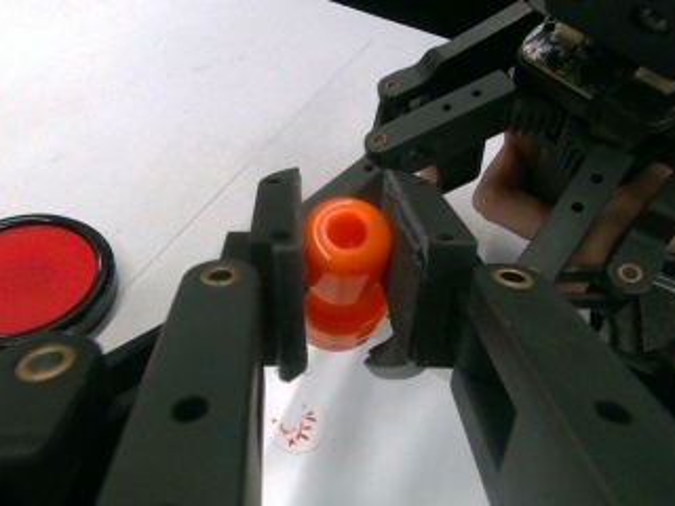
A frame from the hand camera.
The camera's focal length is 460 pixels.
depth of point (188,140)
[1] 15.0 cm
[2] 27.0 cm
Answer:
2
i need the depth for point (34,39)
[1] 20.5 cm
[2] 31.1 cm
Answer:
2
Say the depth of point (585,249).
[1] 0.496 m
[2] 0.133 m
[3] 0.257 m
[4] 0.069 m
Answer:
2
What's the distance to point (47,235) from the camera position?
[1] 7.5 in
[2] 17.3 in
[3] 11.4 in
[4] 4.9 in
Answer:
1
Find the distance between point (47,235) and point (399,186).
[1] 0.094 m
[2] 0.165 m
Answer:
2
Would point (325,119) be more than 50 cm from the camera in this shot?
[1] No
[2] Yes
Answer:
1
